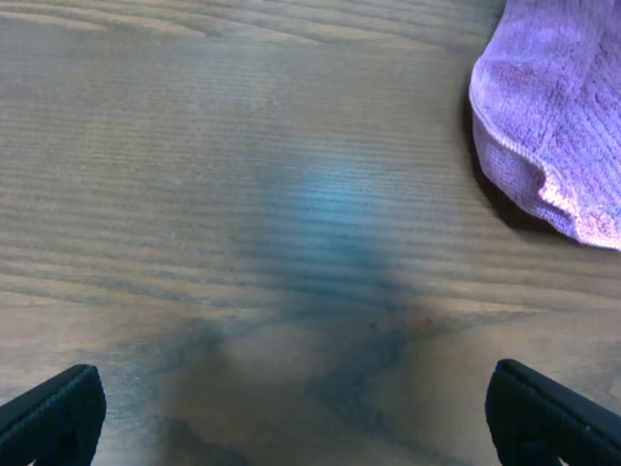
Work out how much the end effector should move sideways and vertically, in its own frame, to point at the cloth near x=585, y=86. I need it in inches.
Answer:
right: 7.5 and up: 1.6
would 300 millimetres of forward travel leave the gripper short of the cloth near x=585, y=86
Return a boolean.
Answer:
False
